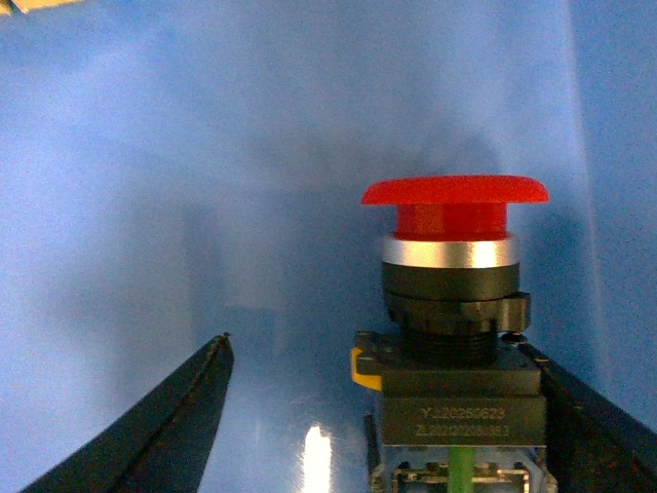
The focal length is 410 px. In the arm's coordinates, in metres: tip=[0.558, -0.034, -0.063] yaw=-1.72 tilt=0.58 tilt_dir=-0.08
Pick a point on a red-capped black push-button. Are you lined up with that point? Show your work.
Red-capped black push-button: pixel (452, 309)
Where the gripper would land: (364, 338)
Gap right in the image ≈ 0.015 m
Gap up in the image ≈ 0.009 m
Image right, in the arm's axes = (cos(yaw), sin(yaw)) = (cos(-1.72), sin(-1.72)) = (-0.149, -0.989)
Image up, in the arm's axes = (-sin(yaw), cos(yaw)) = (0.989, -0.149)
Move = gap right × image right + gap up × image up = 0.015 × (-0.149, -0.989) + 0.009 × (0.989, -0.149) = (0.007, -0.016) m
Goal = tip + move = (0.558, -0.034) + (0.007, -0.016) = (0.565, -0.050) m
Distance to move = √(0.007² + (-0.016)²) = 0.017 m
Lined up (within 0.02 m)? 0.017 < 0.02, so yes
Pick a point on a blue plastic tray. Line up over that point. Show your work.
Blue plastic tray: pixel (206, 154)
Where the gripper would land: (364, 338)
Gap right in the image ≈ -0.046 m
Gap up in the image ≈ 0.050 m
Image right, in the arm's axes = (cos(yaw), sin(yaw)) = (cos(-1.72), sin(-1.72)) = (-0.149, -0.989)
Image up, in the arm's axes = (-sin(yaw), cos(yaw)) = (0.989, -0.149)
Move = gap right × image right + gap up × image up = -0.046 × (-0.149, -0.989) + 0.050 × (0.989, -0.149) = (0.056, 0.038) m
Goal = tip + move = (0.558, -0.034) + (0.056, 0.038) = (0.614, 0.004) m
Distance to move = √(0.056² + 0.038²) = 0.068 m
Lined up before moving (within 0.02 m)? 0.068 ≥ 0.02, so no
